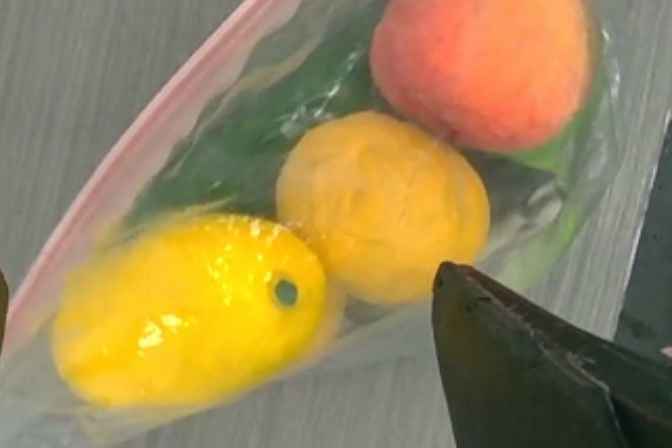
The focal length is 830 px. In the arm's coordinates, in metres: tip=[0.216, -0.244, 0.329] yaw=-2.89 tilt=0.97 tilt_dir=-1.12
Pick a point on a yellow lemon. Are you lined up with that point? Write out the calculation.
Yellow lemon: at (386, 202)
Spot straight below the gripper: (309, 259)
Error right in the picture ≈ 0.021 m
Error up in the picture ≈ 0.016 m
Picture right, in the arm's axes = (cos(yaw), sin(yaw)) = (cos(-2.89), sin(-2.89)) = (-0.969, -0.249)
Picture up, in the arm's axes = (-sin(yaw), cos(yaw)) = (0.249, -0.969)
Move = error right × picture right + error up × picture up = 0.021 × (-0.969, -0.249) + 0.016 × (0.249, -0.969) = (-0.016, -0.021) m
Goal = tip + move = (0.216, -0.244) + (-0.016, -0.021) = (0.200, -0.265) m
Length of the move = √((-0.016)² + (-0.021)²) = 0.026 m
Lined up (within 0.02 m)? 0.026 ≥ 0.02, so no
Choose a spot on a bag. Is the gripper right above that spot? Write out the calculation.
Bag: at (394, 114)
Spot straight below the gripper: (309, 259)
Error right in the picture ≈ 0.022 m
Error up in the picture ≈ 0.043 m
Picture right, in the arm's axes = (cos(yaw), sin(yaw)) = (cos(-2.89), sin(-2.89)) = (-0.969, -0.249)
Picture up, in the arm's axes = (-sin(yaw), cos(yaw)) = (0.249, -0.969)
Move = error right × picture right + error up × picture up = 0.022 × (-0.969, -0.249) + 0.043 × (0.249, -0.969) = (-0.011, -0.047) m
Goal = tip + move = (0.216, -0.244) + (-0.011, -0.047) = (0.205, -0.291) m
Length of the move = √((-0.011)² + (-0.047)²) = 0.048 m
Lined up (within 0.02 m)? 0.048 ≥ 0.02, so no
